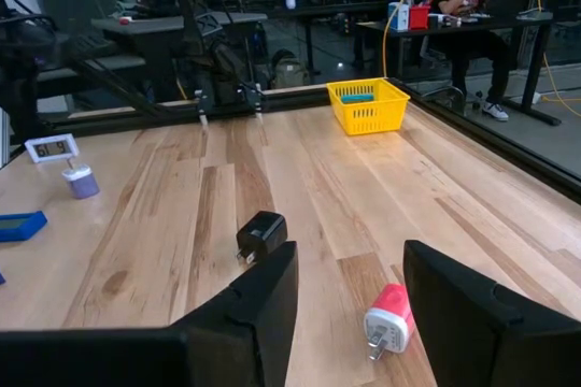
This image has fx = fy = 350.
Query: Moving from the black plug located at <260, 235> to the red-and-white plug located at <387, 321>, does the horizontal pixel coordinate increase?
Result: Yes
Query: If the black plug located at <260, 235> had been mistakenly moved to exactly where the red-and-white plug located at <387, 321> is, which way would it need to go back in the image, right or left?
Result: Left
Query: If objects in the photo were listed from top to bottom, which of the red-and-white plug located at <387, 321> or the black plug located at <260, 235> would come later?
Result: The red-and-white plug
